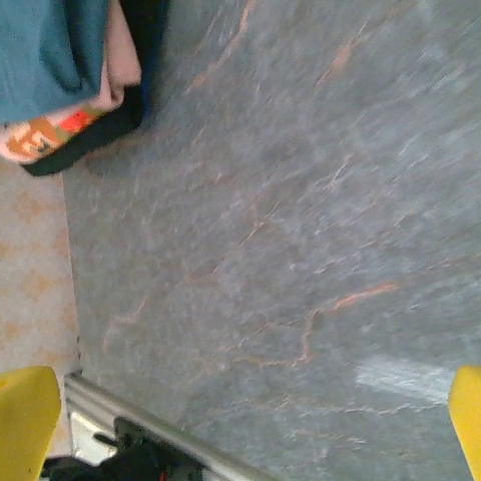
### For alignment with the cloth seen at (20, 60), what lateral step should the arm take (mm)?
Left by 220 mm

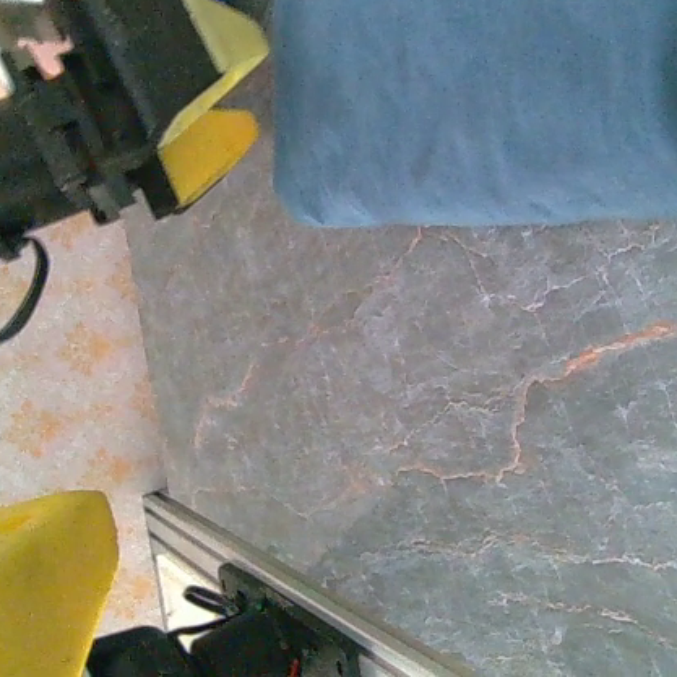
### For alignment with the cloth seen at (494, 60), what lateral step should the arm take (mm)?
Right by 23 mm

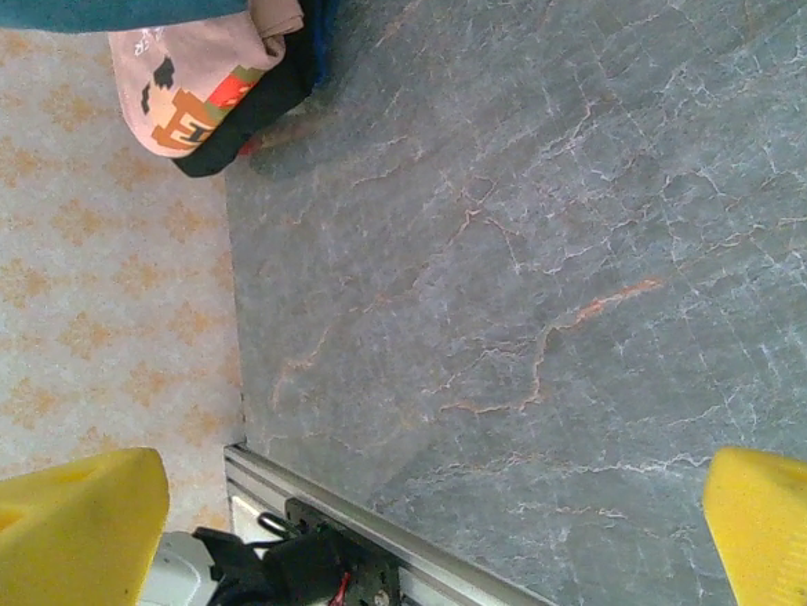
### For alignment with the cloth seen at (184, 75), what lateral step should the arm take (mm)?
Left by 200 mm

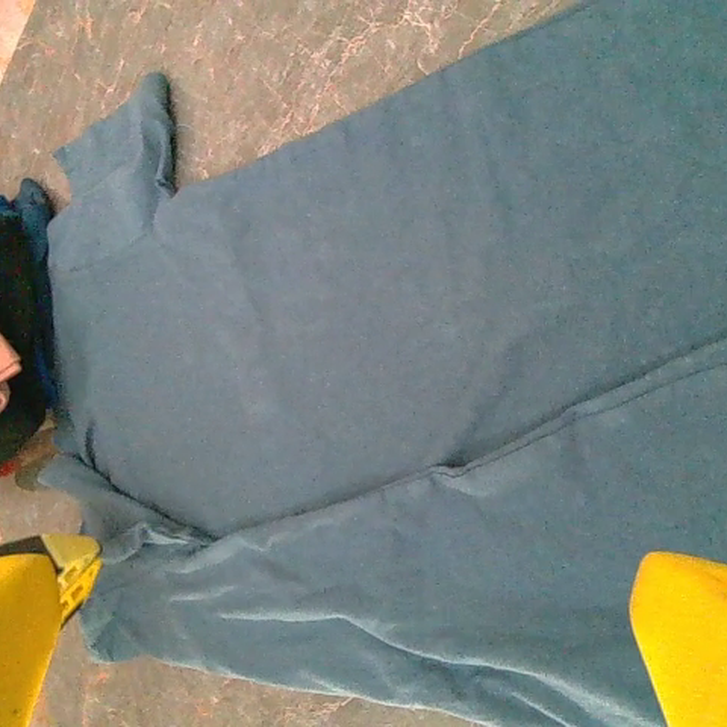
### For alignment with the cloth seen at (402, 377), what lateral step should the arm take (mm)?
Right by 30 mm

